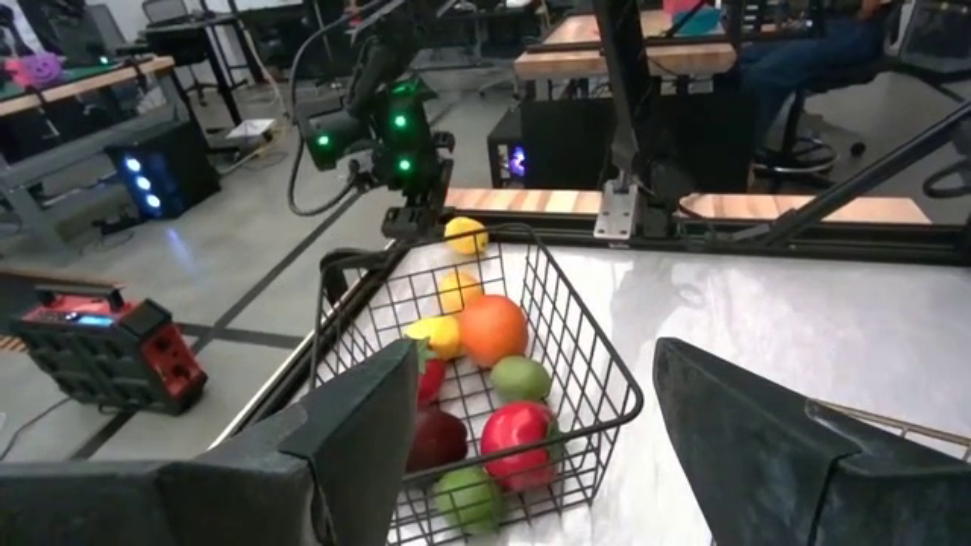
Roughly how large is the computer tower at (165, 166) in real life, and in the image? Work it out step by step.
True span ≈ 51.8 cm
Edges: (148, 131), (186, 210)
Span in the image = √((186 − 148)² + (210 − 131)²) = 88 px
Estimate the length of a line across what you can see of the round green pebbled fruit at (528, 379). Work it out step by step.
True span ≈ 5.7 cm
Edges: (490, 379), (551, 379)
Span in the image = 551 − 490 = 61 px
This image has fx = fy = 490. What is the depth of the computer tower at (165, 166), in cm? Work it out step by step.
Distance from the camera = focal length × true span ÷ span in the image = 490 × 51.8 ÷ 88 = 288.4 cm
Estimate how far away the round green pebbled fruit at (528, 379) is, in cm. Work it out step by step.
Distance from the camera = focal length × true span ÷ span in the image = 490 × 5.7 ÷ 61 = 45.8 cm
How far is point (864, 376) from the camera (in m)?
0.463
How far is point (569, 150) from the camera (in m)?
1.851
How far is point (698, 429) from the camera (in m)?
0.088
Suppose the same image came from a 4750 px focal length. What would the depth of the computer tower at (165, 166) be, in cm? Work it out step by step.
Distance from the camera = focal length × true span ÷ span in the image = 4750 × 51.8 ÷ 88 = 2796.0 cm
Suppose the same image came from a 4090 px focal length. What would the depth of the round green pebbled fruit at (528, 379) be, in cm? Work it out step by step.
Distance from the camera = focal length × true span ÷ span in the image = 4090 × 5.7 ÷ 61 = 382.2 cm
